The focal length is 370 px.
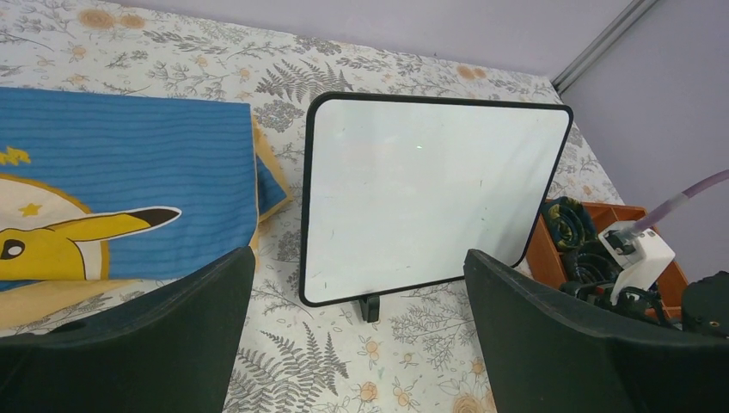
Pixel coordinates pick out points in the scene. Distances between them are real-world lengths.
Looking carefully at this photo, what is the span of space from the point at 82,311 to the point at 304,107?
0.359m

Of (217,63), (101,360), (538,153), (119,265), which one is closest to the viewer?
(101,360)

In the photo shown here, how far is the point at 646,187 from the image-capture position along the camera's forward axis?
0.729m

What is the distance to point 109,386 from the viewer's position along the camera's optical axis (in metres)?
0.065

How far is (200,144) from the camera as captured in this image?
41.8 cm

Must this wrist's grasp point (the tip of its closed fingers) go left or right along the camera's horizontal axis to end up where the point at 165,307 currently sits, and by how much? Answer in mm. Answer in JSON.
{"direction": "left", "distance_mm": 45}

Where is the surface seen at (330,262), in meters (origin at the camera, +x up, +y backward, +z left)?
(-0.050, -0.355, 0.034)

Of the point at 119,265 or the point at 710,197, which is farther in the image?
the point at 710,197

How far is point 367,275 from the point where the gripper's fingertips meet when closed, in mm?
238

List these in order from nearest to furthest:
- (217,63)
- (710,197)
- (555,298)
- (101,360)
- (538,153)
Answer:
(101,360) < (555,298) < (538,153) < (217,63) < (710,197)

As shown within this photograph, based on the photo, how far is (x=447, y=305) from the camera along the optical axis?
1.483 feet

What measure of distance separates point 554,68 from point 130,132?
0.861 metres

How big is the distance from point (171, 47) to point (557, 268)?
603mm

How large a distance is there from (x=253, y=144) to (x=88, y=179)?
0.548 ft

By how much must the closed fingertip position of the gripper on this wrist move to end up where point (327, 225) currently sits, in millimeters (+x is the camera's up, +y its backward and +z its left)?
(5, -185, 33)

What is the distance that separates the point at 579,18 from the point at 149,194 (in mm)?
827

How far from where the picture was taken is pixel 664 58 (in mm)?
697

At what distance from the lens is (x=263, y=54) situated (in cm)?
56.0

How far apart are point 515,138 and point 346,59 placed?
1.174ft

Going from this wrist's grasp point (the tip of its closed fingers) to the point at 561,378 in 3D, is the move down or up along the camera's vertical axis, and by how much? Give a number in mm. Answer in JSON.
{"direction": "down", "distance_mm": 17}

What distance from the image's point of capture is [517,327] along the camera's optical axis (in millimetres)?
100

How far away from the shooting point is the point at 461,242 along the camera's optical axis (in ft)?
1.371

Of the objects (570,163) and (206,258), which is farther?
(570,163)

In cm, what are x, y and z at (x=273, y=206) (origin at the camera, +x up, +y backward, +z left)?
(0.4, -42.7, 10.7)

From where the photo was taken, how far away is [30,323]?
0.301 meters

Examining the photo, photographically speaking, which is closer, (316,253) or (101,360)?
(101,360)

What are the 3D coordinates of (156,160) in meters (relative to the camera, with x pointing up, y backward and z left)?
(0.054, -0.395, 0.227)
